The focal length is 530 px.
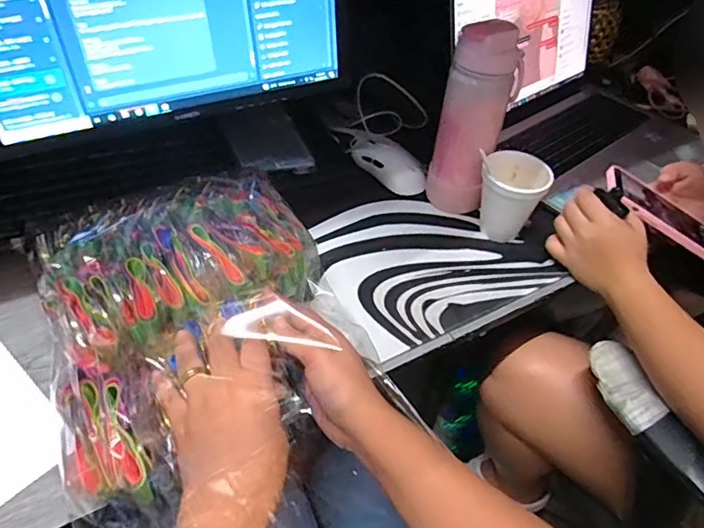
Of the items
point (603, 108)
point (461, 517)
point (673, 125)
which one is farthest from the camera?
point (603, 108)

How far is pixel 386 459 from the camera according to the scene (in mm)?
396

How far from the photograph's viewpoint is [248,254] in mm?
495

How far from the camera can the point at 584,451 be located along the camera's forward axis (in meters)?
0.636

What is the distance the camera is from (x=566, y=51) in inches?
33.66

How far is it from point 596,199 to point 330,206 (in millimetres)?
324

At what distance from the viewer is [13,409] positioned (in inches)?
18.18

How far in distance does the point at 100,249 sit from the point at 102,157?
21.6 centimetres

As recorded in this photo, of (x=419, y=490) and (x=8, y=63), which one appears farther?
(x=8, y=63)

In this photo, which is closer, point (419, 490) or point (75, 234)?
point (419, 490)

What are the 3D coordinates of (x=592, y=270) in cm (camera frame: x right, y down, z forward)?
(26.3, 0.6, 56.7)

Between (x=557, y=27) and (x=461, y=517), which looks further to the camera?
(x=557, y=27)

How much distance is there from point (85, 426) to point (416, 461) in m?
0.238

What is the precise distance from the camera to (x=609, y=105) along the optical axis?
2.909 ft

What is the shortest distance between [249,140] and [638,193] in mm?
502

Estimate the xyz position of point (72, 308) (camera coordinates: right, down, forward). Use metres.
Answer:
(-0.234, 0.036, 0.451)

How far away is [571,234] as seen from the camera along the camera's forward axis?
1.907ft

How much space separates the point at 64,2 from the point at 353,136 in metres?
0.392

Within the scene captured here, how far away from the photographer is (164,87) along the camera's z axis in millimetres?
609

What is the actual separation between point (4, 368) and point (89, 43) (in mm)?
331

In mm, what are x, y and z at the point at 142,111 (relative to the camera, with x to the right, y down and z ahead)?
(-244, -181, 615)

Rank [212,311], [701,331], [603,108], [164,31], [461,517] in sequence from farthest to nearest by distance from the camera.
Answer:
1. [603,108]
2. [164,31]
3. [701,331]
4. [212,311]
5. [461,517]

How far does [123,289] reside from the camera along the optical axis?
18.44 inches
